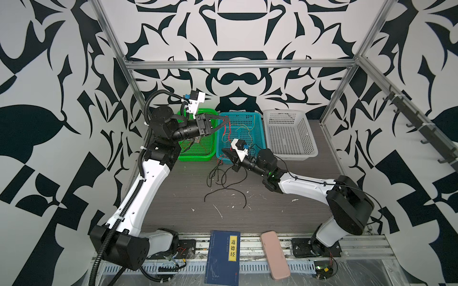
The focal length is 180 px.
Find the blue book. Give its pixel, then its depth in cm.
(222, 268), 69.8 cm
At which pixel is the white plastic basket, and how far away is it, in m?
(289, 134), 1.163 m
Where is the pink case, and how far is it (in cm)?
(279, 269), 69.3 cm
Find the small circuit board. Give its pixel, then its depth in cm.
(324, 268), 71.7 cm
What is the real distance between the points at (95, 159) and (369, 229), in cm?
126.6
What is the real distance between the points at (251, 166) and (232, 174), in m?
0.301
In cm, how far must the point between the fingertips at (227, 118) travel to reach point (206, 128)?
7.8
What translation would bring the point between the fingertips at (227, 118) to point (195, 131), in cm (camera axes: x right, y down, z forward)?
-9.7, 4.3, -3.8
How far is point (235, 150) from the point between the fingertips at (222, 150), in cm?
11.3
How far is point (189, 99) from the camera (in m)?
0.567
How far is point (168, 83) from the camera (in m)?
1.061
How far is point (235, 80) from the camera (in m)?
1.061
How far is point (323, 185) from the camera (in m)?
0.510
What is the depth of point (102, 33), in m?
0.823
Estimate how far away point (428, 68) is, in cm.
62.1
